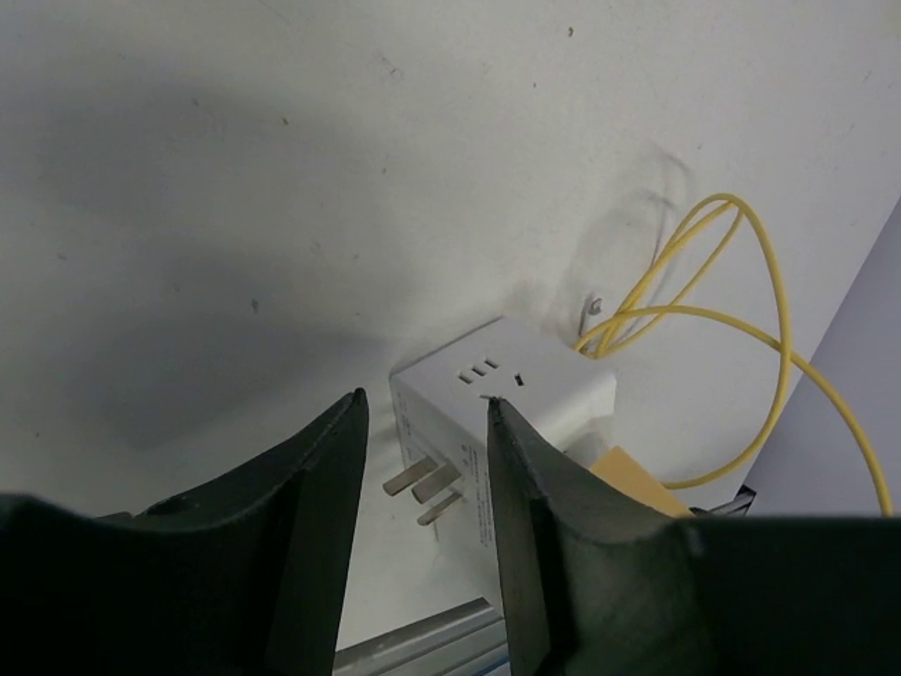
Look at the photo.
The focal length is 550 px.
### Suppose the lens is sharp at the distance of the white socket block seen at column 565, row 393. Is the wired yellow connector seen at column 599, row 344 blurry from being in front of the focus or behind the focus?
behind the focus

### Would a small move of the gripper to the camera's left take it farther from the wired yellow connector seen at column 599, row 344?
yes

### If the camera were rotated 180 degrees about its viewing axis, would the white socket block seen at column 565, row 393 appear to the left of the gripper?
yes

